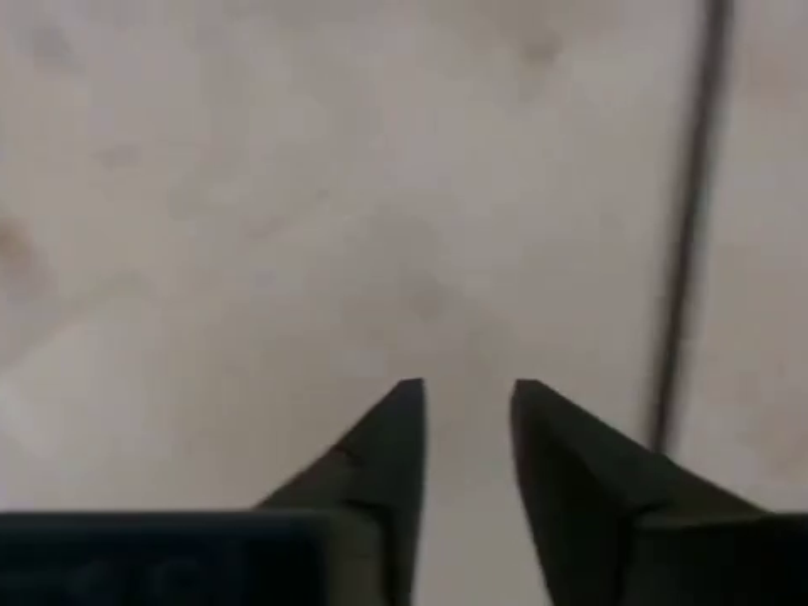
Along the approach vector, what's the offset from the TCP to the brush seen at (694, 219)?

about 0.042 m

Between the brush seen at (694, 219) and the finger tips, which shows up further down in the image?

the finger tips

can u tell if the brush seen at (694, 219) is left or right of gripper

right

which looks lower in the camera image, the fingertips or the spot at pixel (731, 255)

the fingertips

